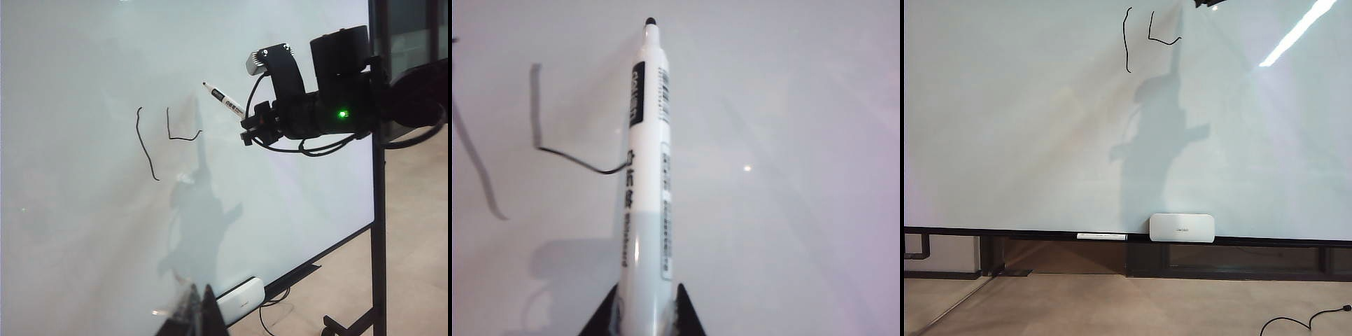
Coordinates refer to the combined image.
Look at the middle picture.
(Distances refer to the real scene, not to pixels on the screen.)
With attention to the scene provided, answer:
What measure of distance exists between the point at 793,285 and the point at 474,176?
259 millimetres

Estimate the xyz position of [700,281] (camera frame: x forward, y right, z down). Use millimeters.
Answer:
(260, 16, 93)

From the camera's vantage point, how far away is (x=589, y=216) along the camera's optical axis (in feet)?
0.81

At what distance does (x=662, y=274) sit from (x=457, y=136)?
0.698 feet

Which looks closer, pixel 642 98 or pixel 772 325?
pixel 642 98

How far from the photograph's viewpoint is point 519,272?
0.28 m

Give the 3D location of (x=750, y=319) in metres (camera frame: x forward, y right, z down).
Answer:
(0.268, 0.059, 0.128)

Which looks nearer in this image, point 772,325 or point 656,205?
point 656,205

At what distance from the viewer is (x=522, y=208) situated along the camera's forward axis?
0.25 metres

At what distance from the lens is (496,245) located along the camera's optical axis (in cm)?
27.0

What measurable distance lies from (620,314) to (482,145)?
19.8 cm

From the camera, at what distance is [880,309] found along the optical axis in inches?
9.75

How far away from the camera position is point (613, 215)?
240 mm

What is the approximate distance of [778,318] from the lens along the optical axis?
0.26 metres

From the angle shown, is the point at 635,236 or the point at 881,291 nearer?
the point at 635,236

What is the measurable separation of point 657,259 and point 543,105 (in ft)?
0.52

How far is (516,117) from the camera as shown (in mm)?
213
